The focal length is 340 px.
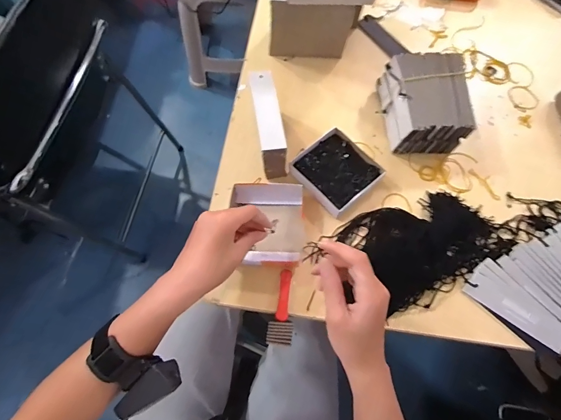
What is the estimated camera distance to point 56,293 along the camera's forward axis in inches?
48.15

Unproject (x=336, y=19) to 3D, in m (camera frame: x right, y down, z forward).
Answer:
(0.086, -0.296, 0.527)

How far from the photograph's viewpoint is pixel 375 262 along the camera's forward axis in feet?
1.522

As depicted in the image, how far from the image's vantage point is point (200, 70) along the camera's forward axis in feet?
4.497

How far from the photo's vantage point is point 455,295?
446mm

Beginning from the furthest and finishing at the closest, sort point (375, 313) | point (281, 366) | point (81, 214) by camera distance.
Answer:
point (81, 214)
point (281, 366)
point (375, 313)

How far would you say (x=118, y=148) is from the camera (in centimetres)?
135.4

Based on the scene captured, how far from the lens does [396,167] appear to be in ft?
1.697

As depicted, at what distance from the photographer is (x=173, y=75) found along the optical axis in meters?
1.446

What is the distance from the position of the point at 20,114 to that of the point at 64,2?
0.728 ft

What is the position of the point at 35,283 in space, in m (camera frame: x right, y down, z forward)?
(-0.864, 0.260, 1.200)

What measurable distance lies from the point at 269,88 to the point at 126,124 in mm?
1095

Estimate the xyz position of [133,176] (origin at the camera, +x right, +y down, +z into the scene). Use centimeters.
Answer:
(-55.6, -12.6, 128.1)

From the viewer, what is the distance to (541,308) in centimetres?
42.5

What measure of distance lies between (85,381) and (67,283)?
3.452 feet

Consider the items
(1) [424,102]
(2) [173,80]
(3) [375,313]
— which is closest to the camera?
(3) [375,313]

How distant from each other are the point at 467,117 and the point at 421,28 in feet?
0.813

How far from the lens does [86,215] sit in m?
1.257

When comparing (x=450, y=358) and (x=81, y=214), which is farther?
(x=81, y=214)

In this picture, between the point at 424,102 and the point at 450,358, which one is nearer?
the point at 424,102

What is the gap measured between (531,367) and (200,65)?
1511 millimetres

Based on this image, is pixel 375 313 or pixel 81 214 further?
pixel 81 214

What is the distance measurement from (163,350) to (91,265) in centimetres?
85.1
